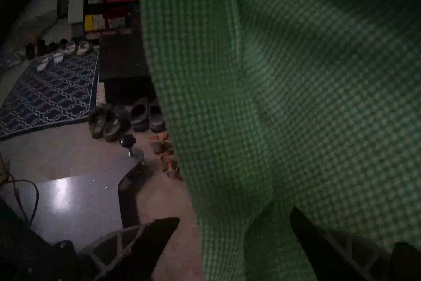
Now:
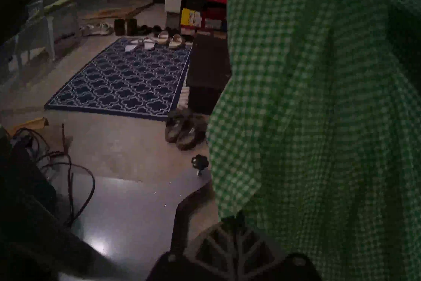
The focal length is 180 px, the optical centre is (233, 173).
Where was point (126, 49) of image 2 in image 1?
[39, 69]
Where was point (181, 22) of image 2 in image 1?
[86, 28]
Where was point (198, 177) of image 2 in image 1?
[131, 157]
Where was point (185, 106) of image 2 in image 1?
[103, 102]
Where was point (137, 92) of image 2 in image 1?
[55, 103]
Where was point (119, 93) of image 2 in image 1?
[39, 110]
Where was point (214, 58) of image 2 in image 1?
[122, 52]
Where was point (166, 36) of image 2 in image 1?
[73, 46]
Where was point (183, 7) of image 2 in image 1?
[85, 15]
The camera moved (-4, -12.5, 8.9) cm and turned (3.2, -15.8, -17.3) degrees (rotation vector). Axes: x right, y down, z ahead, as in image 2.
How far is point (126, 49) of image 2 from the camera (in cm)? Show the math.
In image 1: (39, 69)
Lens distortion: too large to triangulate
Depth by eye ≈ 131.6 cm
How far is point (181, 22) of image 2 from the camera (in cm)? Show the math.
In image 1: (86, 28)
Lens distortion: too large to triangulate
Depth by eye ≈ 158.8 cm
